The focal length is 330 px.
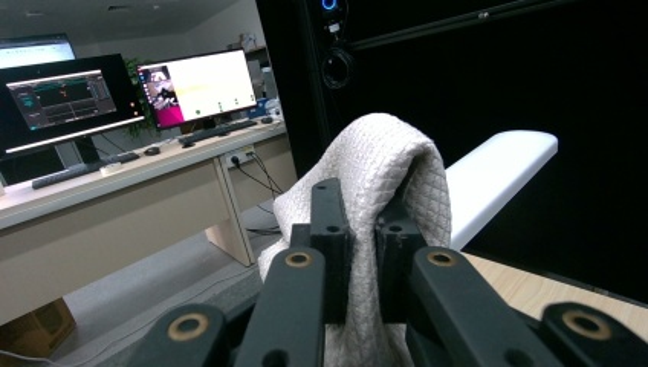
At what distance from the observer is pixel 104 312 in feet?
5.929

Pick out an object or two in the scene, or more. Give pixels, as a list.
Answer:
- white waffle-weave cloth (375, 167)

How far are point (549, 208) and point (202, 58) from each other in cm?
186.2

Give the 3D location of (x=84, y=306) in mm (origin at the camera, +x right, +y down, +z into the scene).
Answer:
(-1378, 706, 1894)

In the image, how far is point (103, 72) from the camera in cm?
168.9

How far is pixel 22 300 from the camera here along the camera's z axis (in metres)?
1.297

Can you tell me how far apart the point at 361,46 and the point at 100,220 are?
4.394 ft

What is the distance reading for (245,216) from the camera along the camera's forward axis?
2.616m

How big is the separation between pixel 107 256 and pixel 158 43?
24.248ft

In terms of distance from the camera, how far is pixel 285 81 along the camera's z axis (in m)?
1.530

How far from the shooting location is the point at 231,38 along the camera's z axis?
23.331 feet

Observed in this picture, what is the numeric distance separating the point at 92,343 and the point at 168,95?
4.332ft

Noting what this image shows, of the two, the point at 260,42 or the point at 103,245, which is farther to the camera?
the point at 260,42

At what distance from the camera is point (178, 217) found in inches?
64.64

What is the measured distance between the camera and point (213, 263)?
2.081 meters

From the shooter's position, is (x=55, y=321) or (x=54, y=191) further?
(x=55, y=321)

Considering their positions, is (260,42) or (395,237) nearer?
(395,237)

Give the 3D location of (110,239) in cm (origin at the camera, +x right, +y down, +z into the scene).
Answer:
(-94.5, 24.5, 146.1)
